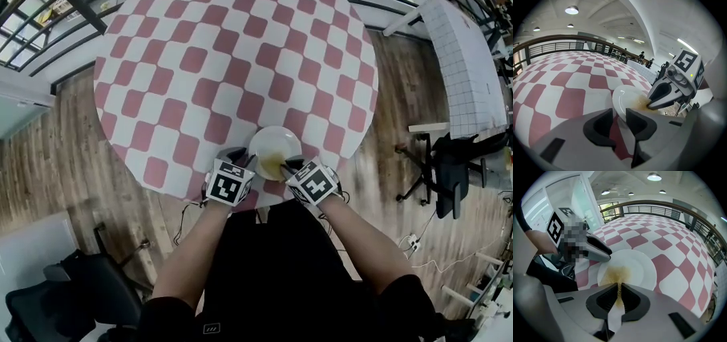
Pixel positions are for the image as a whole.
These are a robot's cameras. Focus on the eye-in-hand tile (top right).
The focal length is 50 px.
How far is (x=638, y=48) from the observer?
14.893 feet

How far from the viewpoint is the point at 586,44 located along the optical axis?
328.0cm

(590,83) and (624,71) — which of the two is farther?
(624,71)

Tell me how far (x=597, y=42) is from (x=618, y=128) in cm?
110.4

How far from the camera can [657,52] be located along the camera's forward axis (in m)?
4.014

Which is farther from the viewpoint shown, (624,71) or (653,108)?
(624,71)

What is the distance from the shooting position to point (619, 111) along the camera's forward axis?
0.107m

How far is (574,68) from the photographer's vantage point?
0.180 m

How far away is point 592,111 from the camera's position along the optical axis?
92 millimetres

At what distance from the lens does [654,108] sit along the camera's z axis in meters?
0.116

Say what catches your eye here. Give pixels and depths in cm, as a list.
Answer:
- yellow-brown stain [641,104]: 13.5 cm
- white plate [625,95]: 15.9 cm

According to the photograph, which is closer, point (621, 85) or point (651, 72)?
point (621, 85)

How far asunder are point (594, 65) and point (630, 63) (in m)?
1.400

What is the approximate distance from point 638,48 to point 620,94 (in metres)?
6.198

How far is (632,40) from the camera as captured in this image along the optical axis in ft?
14.353

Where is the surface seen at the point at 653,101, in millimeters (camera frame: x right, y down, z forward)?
(98, 49, 123)

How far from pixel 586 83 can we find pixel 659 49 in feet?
21.921

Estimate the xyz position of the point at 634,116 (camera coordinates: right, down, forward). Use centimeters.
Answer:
(2.3, 4.8, 6.6)
